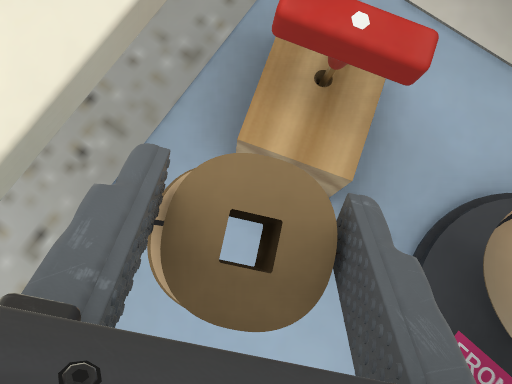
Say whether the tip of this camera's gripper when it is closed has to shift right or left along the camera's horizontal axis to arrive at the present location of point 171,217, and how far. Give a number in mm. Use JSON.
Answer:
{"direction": "left", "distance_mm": 22}

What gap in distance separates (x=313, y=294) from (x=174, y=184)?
60mm

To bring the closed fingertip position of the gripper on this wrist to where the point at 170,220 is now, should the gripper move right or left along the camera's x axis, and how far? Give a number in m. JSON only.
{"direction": "left", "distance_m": 0.022}

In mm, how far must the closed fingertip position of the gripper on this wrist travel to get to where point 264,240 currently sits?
16

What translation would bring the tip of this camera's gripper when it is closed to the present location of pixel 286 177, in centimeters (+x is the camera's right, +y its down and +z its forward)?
(0.9, -0.6, -1.7)

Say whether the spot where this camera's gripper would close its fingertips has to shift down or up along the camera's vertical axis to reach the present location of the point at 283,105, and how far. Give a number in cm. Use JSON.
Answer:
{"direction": "up", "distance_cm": 5.2}

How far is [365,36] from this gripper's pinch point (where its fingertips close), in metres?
0.112

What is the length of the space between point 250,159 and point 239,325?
0.148 ft

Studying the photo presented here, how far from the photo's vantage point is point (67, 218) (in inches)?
40.94

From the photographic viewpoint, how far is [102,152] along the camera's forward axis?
1068 millimetres

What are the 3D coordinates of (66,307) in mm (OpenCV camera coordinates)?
(-30, 18, 77)

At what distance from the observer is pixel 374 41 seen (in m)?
0.221

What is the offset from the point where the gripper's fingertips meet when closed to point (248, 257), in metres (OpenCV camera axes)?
(-0.004, 0.043, 0.184)

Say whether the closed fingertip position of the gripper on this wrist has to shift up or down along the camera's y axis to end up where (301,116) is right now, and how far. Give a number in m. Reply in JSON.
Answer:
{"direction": "up", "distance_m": 0.046}

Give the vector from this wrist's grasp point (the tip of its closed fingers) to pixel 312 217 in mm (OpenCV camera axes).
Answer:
(17, 5, -17)

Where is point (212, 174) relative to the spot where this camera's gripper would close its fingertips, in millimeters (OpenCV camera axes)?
(-11, -7, -19)

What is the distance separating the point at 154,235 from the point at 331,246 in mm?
58

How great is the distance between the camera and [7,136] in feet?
0.784

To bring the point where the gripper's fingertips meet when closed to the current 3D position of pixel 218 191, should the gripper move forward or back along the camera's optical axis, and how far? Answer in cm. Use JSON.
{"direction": "back", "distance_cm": 2.0}

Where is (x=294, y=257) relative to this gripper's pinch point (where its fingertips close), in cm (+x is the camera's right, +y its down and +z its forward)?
(1.1, 1.6, -1.8)
